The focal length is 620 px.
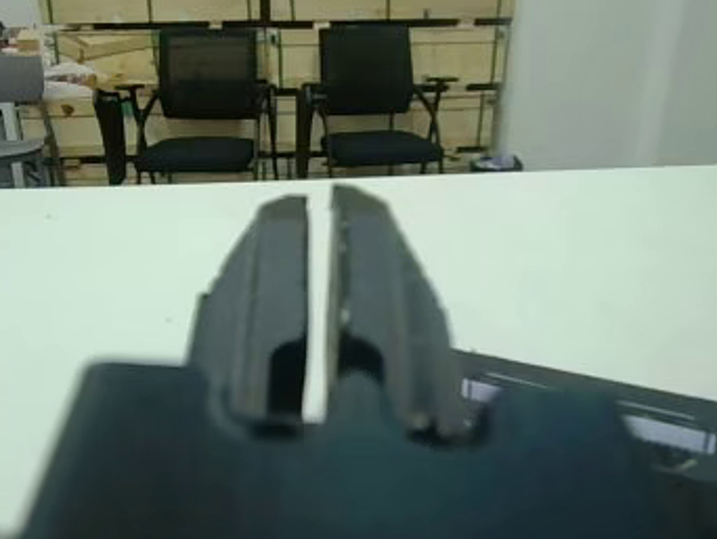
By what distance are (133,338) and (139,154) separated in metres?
2.16

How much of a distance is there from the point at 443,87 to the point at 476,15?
0.33 metres

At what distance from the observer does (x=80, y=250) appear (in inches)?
17.47

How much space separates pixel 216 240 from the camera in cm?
46.8

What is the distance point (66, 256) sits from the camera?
429 mm

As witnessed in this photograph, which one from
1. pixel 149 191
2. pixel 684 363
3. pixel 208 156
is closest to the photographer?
pixel 684 363

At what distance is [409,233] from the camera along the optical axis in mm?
484

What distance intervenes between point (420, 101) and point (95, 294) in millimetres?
2359

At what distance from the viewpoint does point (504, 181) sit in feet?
2.05

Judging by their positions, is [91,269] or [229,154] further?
[229,154]

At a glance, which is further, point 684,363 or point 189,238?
point 189,238

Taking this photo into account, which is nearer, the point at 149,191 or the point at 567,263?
the point at 567,263

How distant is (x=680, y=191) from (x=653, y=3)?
210.2 centimetres

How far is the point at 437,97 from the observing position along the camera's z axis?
2543mm

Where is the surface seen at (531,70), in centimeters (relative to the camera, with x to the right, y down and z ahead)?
(66.8, -77.3, 244.1)

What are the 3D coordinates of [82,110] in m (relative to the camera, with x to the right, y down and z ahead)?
(-1.097, -0.635, 2.384)

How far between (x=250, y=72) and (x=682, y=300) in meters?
2.29

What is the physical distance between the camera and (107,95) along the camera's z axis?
224.6 centimetres

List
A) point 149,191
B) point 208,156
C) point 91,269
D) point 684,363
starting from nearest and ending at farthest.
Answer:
1. point 684,363
2. point 91,269
3. point 149,191
4. point 208,156

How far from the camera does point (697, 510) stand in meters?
0.21

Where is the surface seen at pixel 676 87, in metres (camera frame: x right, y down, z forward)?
(1.196, -0.690, 2.414)

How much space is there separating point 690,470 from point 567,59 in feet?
8.12

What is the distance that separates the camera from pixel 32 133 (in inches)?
98.43
